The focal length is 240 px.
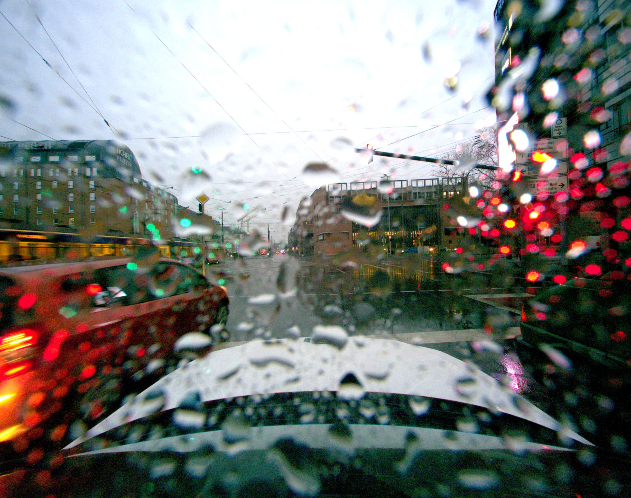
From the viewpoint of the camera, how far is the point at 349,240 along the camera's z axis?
6645 centimetres

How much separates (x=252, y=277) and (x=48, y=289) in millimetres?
12286

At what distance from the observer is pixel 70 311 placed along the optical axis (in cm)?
194

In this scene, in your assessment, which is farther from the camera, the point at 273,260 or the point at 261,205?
the point at 273,260

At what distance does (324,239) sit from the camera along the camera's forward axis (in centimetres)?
6765

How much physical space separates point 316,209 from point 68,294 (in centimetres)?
7675

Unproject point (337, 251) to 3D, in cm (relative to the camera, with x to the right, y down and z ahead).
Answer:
(494, 95, 6666)

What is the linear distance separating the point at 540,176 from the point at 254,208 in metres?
14.4

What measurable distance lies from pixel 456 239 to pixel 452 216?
644 cm

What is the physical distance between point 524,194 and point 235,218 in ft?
47.6

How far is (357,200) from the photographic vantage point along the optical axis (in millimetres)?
66386

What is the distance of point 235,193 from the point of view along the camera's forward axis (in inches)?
434

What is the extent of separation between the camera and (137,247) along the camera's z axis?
17886 mm

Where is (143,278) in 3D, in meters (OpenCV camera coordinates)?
(-2.27, 0.39, 3.04)

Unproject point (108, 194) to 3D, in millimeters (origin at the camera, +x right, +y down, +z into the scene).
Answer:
(-47240, -11752, 52746)

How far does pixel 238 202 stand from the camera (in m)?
11.1

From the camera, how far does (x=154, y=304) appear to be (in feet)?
9.59

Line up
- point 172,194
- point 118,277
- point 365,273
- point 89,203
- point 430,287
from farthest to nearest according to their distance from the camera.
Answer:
1. point 89,203
2. point 365,273
3. point 172,194
4. point 430,287
5. point 118,277

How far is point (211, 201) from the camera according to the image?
10.7 meters

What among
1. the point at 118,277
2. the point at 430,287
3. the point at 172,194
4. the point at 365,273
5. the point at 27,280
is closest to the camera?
the point at 27,280

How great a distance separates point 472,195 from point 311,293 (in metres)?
11.3

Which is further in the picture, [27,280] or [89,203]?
[89,203]

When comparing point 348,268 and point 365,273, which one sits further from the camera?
point 348,268
